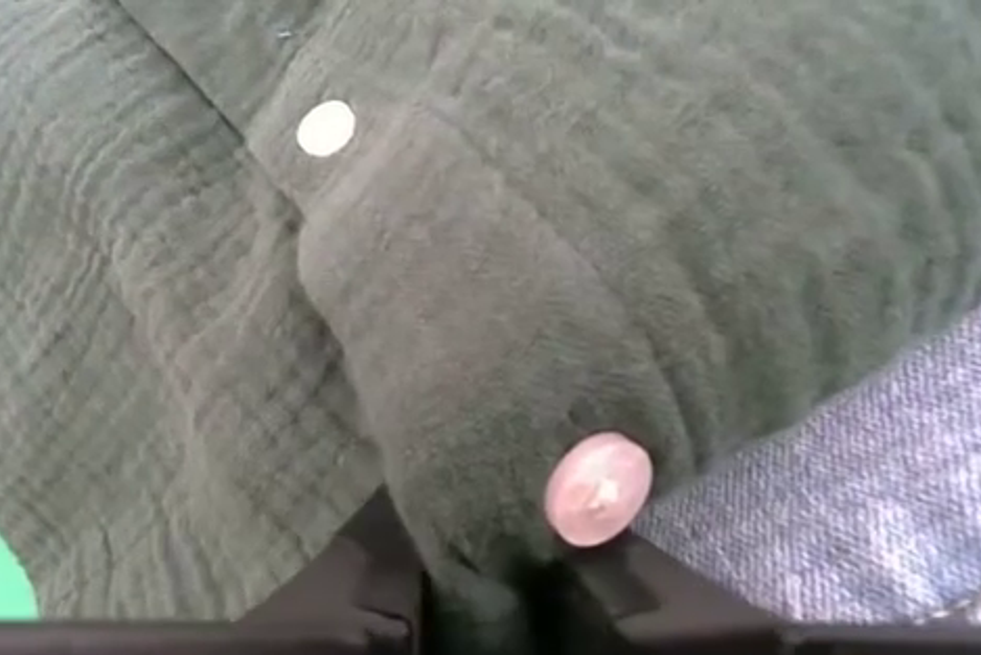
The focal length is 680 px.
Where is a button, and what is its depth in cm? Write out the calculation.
Pixel: (601, 482)
Opposite edges: (556, 531), (641, 446)
Apparent span = sqrt((641 - 556)**2 + (531 - 446)**2) = 120 px
Real span ~ 1.3 cm
Distance from the camera = focal length * real span / apparent span = 680 * 1.3 / 120 = 7.4 cm
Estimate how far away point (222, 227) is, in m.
0.13
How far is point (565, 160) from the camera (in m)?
0.08
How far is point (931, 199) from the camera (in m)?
0.08
